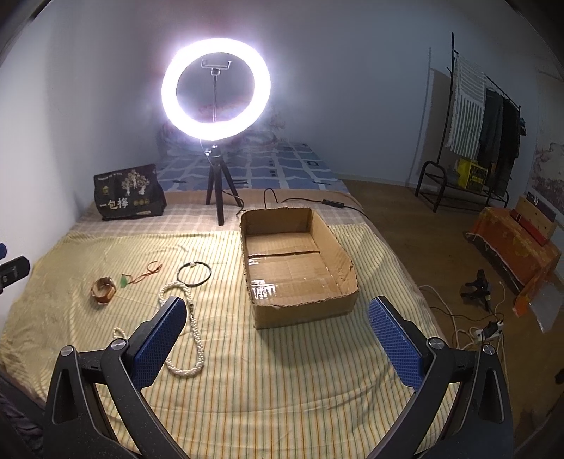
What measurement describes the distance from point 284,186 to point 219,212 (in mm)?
338

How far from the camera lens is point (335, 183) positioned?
2.901 ft

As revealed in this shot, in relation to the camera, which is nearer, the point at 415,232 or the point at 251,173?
the point at 251,173

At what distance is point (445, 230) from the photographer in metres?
1.261

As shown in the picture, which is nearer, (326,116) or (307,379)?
(307,379)

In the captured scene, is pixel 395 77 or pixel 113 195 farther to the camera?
pixel 395 77

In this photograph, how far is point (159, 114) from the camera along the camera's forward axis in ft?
3.519

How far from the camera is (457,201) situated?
5.687ft

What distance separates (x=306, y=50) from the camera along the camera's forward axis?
122.8cm

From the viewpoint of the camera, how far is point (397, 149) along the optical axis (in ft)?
5.692

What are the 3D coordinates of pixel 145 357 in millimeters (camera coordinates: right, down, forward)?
(-51, 47, 62)

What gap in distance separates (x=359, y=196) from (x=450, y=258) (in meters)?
0.852

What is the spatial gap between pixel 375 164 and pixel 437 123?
2.864 feet

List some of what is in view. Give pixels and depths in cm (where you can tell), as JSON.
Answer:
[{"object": "watch", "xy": [103, 290], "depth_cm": 32.4}, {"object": "box", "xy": [299, 264], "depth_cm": 43.1}, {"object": "pearl rope", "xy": [197, 339]}]

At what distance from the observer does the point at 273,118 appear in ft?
3.710

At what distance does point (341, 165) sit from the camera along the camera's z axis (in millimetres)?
1829

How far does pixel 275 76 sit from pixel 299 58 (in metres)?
0.247

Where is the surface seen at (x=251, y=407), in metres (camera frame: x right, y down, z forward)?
(-0.033, 0.217, 0.209)
